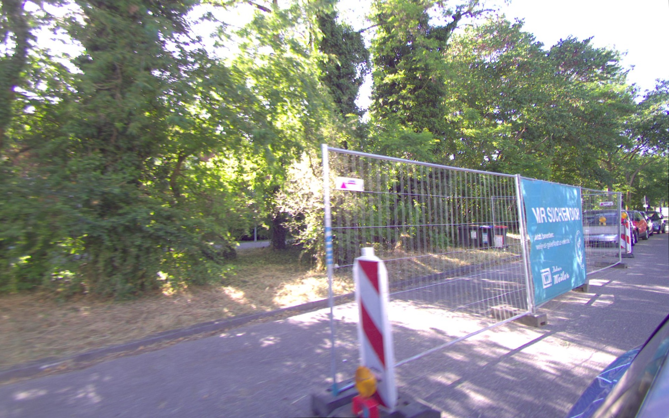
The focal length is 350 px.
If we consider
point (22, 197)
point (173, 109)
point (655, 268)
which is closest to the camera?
point (173, 109)

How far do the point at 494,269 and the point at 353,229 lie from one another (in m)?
4.01

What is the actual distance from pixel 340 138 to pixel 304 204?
182 centimetres

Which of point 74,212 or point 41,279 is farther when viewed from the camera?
point 41,279

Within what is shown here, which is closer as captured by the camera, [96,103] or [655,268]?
[96,103]

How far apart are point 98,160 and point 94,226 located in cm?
137

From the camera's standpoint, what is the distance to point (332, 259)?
27.7 ft

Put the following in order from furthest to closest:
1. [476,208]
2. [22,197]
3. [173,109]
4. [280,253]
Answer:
[476,208]
[280,253]
[22,197]
[173,109]

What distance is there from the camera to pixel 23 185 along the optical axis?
15.8ft

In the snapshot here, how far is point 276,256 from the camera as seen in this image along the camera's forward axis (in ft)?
36.1

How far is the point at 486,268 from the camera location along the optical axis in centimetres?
958

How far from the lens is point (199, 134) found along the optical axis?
20.8 feet

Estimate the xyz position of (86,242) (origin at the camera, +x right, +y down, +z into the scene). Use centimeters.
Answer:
(-400, 59, 569)

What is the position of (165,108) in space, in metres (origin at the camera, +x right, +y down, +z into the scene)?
(-2.34, -1.31, 4.92)

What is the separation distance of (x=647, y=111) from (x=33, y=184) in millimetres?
32296

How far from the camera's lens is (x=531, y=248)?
4.83 metres

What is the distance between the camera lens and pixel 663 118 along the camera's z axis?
22514 millimetres

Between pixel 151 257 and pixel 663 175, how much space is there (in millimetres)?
61164

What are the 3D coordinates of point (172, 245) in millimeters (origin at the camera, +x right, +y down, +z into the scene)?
(-2561, 632, 5627)

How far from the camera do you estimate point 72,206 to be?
4861 mm

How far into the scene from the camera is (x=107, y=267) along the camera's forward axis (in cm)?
597

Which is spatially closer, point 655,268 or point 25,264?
point 25,264

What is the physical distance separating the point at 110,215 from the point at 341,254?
4.79 meters
